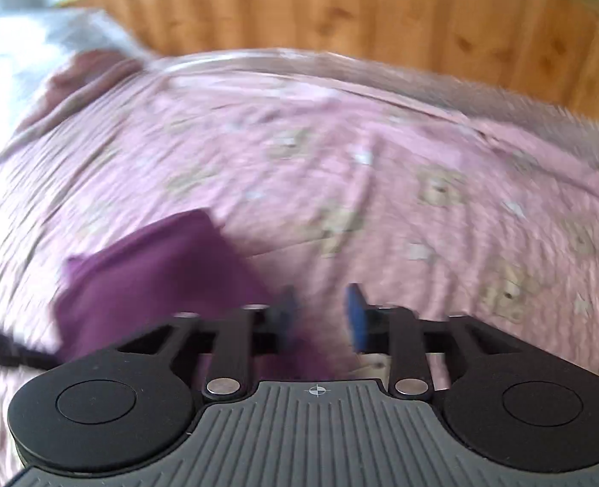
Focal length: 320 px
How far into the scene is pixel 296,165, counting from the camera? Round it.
32 centimeters
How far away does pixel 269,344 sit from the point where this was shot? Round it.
9 centimeters
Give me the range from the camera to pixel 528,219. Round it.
25 centimeters
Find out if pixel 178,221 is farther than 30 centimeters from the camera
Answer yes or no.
No
